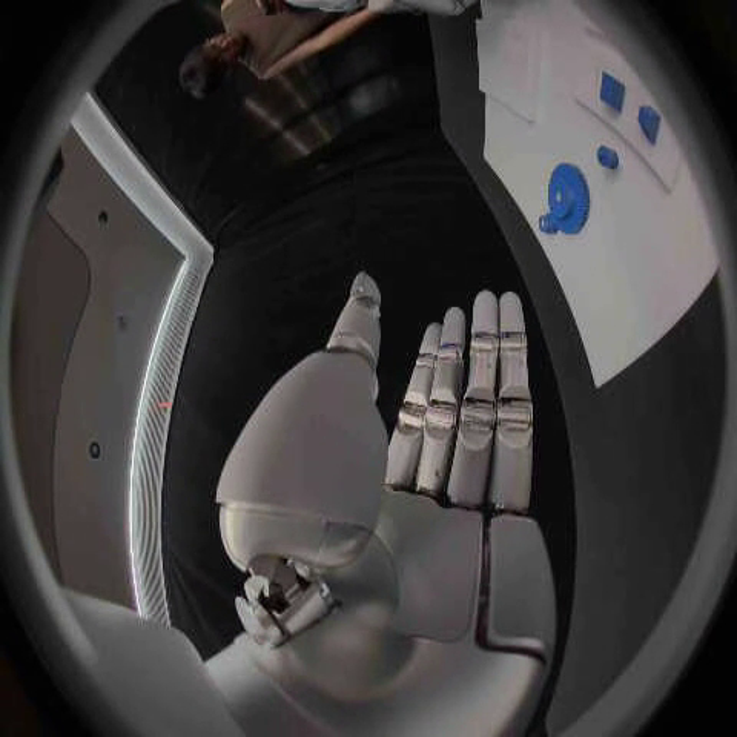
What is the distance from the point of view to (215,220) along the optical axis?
1.04 metres

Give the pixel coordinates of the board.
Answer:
[662, 261]

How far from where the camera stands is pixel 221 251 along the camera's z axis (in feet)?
3.78

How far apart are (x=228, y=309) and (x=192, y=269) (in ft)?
1.95

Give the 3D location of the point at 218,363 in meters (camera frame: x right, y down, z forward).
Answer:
(-0.690, -0.021, 0.792)

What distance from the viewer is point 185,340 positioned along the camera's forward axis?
0.98m

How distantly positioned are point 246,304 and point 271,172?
2.266ft

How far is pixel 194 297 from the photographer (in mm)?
1045

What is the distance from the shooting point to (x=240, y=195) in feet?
3.21

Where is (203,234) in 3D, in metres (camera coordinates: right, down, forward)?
(-1.196, -0.765, 1.076)

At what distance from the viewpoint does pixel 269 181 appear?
3.180 ft

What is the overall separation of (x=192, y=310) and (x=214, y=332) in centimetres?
42.0

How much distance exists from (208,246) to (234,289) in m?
0.62

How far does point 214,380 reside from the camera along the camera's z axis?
77.3 centimetres

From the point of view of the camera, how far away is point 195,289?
1.06 meters
